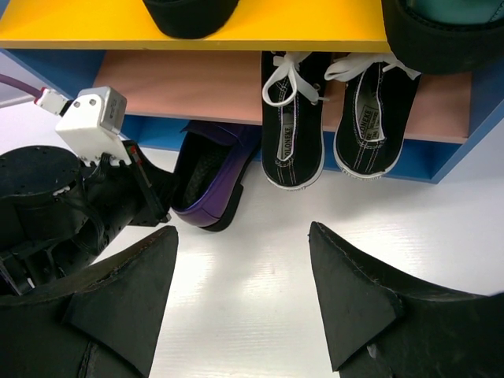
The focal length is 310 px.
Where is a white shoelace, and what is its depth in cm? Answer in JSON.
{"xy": [287, 63], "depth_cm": 27.2}
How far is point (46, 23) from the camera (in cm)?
30.8
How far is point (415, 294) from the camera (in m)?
0.066
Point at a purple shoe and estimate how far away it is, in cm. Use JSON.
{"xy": [217, 151], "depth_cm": 47.7}
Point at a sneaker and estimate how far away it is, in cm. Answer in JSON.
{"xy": [293, 137], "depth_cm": 28.9}
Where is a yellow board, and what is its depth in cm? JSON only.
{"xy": [293, 25], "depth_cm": 23.1}
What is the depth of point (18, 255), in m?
0.214
